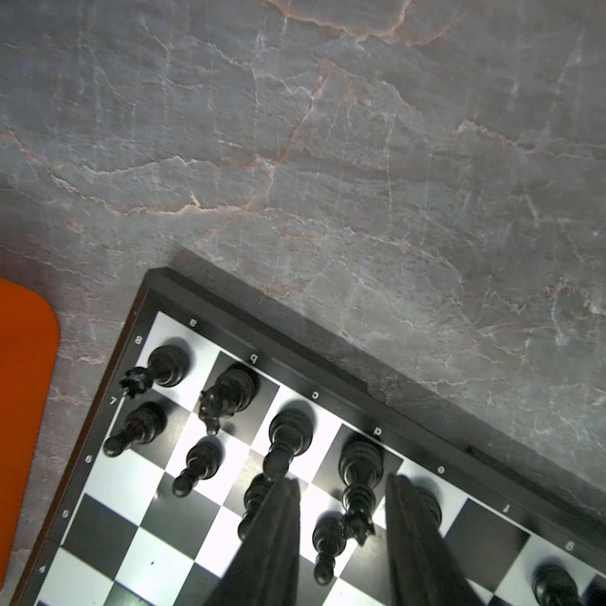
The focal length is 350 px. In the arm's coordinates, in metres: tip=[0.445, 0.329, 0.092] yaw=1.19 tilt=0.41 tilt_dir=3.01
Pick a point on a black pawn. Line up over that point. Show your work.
Black pawn: at (325, 545)
Spot straight below the gripper: (352, 408)
Gap right in the image: about -0.011 m
Gap up in the image: about -0.056 m
Image right, in the arm's axes = (cos(yaw), sin(yaw)) = (cos(1.19), sin(1.19)) = (0.372, 0.928)
Image up, in the arm's axes = (-sin(yaw), cos(yaw)) = (-0.928, 0.372)
Move = gap right * image right + gap up * image up = -0.011 * (0.372, 0.928) + (-0.056) * (-0.928, 0.372) = (0.048, -0.031) m
Target = tip + move = (0.445, 0.329) + (0.048, -0.031) = (0.493, 0.298) m
Distance to move = sqrt(0.048^2 + (-0.031)^2) = 0.057 m
Lined up to begin with (within 0.02 m)? 0.057 >= 0.02, so no
